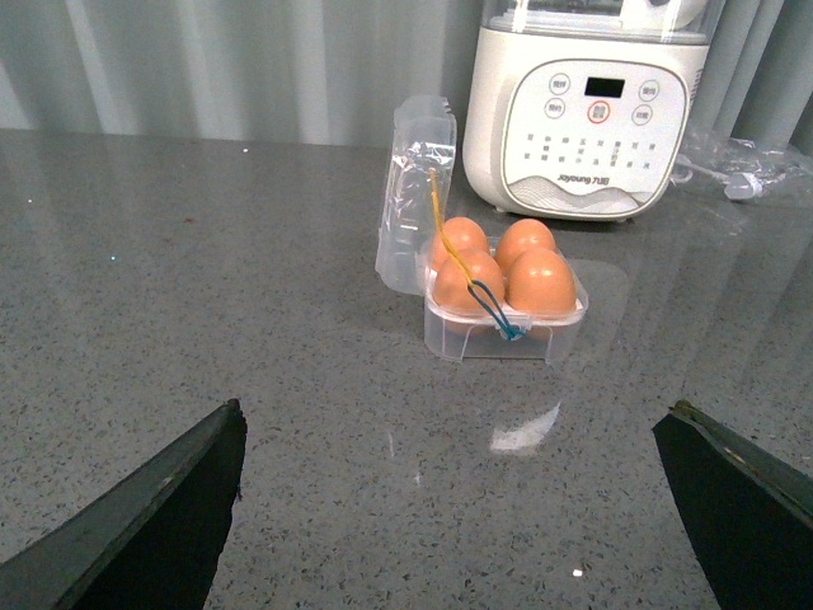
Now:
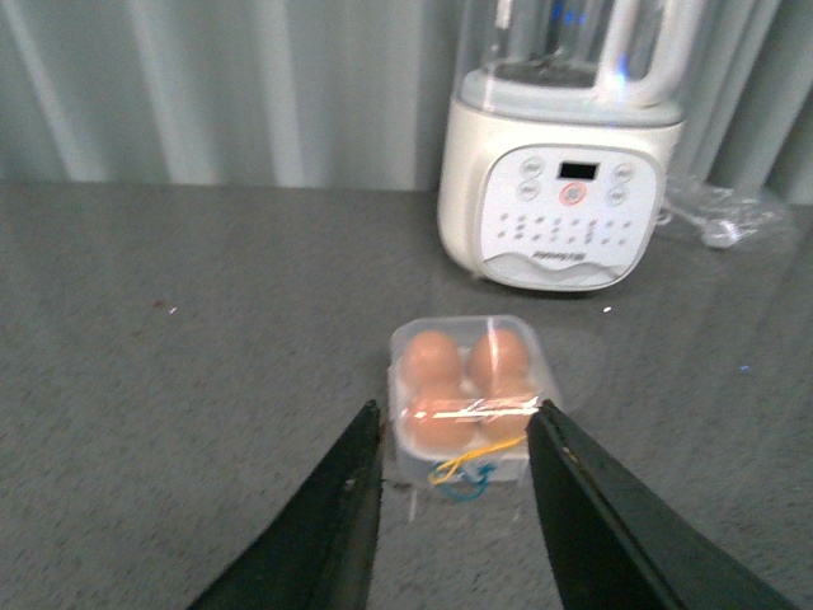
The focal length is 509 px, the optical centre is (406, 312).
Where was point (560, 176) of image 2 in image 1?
[587, 92]
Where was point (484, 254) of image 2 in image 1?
[509, 178]
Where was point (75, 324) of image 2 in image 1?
[107, 232]
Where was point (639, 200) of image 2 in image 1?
[665, 120]
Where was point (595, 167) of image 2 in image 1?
[621, 83]
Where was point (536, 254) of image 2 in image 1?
[561, 177]
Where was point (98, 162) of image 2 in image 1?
[131, 117]
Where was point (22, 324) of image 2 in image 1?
[56, 230]
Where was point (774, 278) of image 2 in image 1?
[799, 225]
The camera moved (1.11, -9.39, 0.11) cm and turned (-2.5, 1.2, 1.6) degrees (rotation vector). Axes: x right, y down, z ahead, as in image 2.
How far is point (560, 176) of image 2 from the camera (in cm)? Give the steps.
Match in image 1: (587, 92)
Lens distortion: small
Corrected for the turn = (587, 92) rotated by (2.5, -1.2, -1.6) degrees = (572, 62)
Parallax in y = 62 - 176 = -114 px
Pixels from centre = 62 - 312 = -250 px
Depth = (focal length * move down - pixels from centre * move ahead) / parallax = (509 * (-9.39) - (-250) * 0.11) / (-114) = (-4779.51 - (-27.5)) / (-114) = -4752.01 / (-114) = 41.7 cm
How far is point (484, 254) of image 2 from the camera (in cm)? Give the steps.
Match in image 1: (509, 178)
Lens distortion: small
Corrected for the turn = (509, 178) rotated by (2.5, -1.2, -1.6) degrees = (495, 152)
Parallax in y = 152 - 254 = -102 px
Pixels from centre = 152 - 312 = -160 px
Depth = (focal length * move down - pixels from centre * move ahead) / parallax = (509 * (-9.39) - (-160) * 0.11) / (-102) = (-4779.51 - (-17.6)) / (-102) = -4761.91 / (-102) = 46.7 cm
